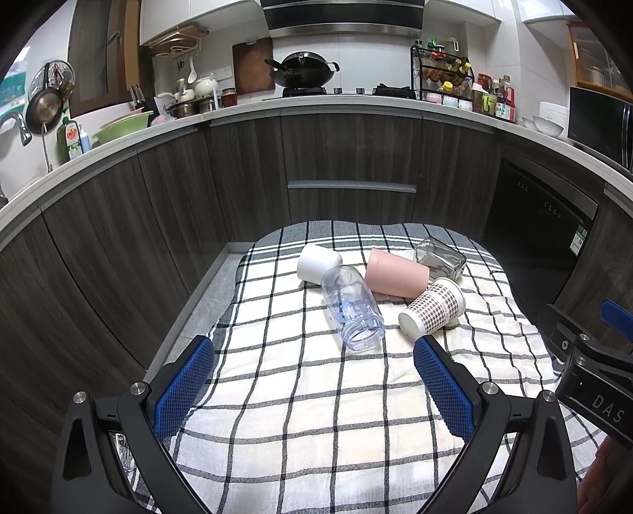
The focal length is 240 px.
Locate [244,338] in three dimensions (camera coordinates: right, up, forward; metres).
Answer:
(-0.107, -0.109, 0.359)

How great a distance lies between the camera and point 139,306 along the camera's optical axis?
0.676 meters

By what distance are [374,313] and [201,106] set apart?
160.9cm

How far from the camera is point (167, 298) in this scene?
0.841 m

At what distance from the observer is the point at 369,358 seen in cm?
32.2

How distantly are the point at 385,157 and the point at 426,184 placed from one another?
230 millimetres

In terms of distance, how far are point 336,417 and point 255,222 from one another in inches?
43.91

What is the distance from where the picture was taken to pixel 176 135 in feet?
2.504

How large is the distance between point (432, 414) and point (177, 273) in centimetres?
99.0

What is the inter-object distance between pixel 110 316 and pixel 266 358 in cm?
58.9

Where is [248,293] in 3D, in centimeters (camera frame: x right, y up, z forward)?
(-12.0, -4.6, 44.1)

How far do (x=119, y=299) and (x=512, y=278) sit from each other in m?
1.451

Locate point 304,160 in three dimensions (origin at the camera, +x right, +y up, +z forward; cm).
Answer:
(-3.8, 47.6, 100.1)

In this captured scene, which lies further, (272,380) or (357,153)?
(357,153)

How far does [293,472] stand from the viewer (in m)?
0.200

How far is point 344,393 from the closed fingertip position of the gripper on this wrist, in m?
0.201

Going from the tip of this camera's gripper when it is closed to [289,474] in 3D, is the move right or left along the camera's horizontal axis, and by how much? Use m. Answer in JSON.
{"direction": "left", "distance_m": 0.027}

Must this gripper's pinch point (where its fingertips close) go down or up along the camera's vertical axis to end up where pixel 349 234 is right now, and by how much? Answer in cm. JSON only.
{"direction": "up", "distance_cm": 11.8}

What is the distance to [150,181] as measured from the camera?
68.3 centimetres

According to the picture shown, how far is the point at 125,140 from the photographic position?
0.504 m

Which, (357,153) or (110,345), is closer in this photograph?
(110,345)

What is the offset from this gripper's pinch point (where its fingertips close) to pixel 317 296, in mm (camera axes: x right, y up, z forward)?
(7, -14, 295)

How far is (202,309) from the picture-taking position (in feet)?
3.431

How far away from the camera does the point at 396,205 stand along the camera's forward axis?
1.068 meters

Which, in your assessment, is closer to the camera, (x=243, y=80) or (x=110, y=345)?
(x=110, y=345)

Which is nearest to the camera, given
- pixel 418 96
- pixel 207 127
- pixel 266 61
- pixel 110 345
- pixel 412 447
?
pixel 412 447

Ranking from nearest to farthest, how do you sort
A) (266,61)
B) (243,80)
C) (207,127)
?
1. (266,61)
2. (207,127)
3. (243,80)
